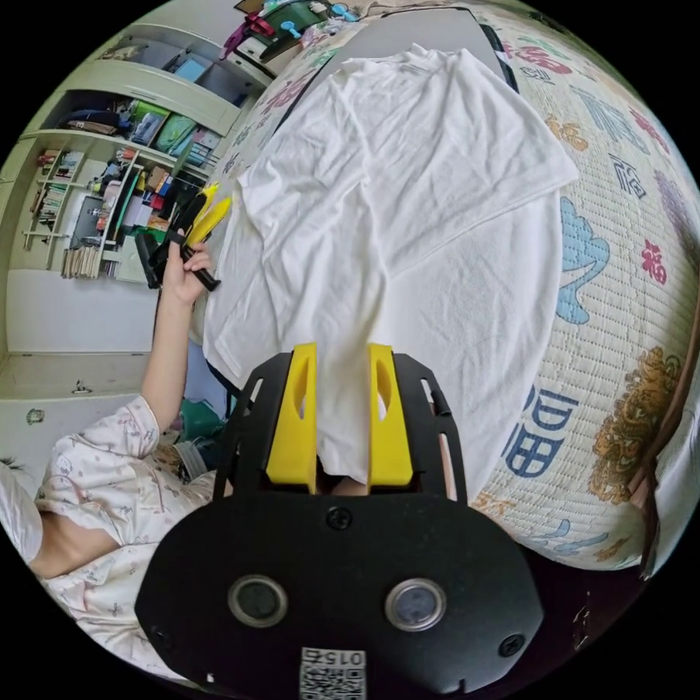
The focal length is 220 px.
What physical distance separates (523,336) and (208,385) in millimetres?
1190

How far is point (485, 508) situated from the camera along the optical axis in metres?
0.217

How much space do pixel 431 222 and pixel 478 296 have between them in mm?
102

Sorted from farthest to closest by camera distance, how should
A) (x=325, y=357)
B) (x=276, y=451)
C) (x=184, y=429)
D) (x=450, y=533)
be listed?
(x=184, y=429) > (x=325, y=357) > (x=276, y=451) > (x=450, y=533)

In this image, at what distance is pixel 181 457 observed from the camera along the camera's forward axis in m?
1.003

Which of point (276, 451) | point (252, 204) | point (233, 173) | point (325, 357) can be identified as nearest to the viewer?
point (276, 451)

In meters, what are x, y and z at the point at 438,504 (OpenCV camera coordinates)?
(0.024, 0.041, 0.047)

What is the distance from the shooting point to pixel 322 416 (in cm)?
31.5

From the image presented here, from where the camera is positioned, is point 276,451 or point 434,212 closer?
point 276,451

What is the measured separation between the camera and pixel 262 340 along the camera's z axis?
375 millimetres

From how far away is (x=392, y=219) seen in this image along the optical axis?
0.249 meters

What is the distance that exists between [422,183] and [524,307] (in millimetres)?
194

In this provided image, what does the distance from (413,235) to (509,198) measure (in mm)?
128

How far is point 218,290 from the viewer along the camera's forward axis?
0.472 m

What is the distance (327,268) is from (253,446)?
0.277 metres

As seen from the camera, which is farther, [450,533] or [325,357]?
[325,357]

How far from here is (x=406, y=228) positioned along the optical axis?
0.241 meters

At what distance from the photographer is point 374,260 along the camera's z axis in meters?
0.262

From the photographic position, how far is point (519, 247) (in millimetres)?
181

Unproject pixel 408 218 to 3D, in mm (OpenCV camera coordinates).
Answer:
(74, -162, 239)

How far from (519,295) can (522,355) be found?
0.205ft

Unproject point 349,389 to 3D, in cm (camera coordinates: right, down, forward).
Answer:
(0.0, 5.3, 29.1)
